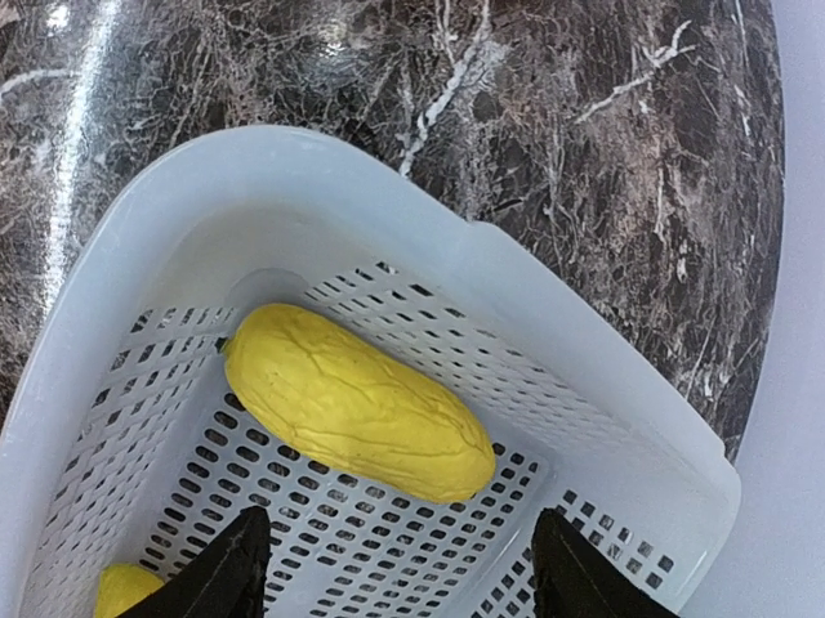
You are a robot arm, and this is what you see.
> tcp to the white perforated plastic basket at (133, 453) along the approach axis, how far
About 3.1 cm along the axis.
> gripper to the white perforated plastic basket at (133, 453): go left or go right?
left
